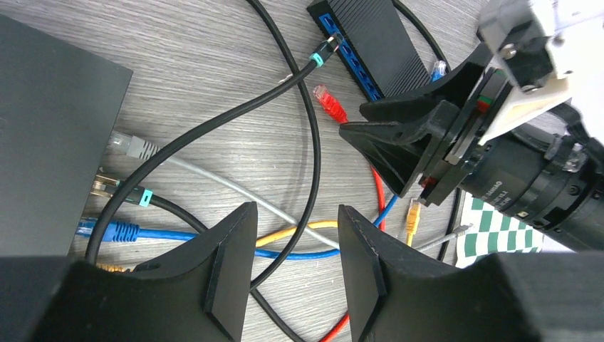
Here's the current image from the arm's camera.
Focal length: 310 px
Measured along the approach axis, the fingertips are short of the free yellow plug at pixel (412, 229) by 0.105 m.
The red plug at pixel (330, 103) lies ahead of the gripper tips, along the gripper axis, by 0.145 m.
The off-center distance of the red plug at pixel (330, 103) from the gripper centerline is 0.029 m right.
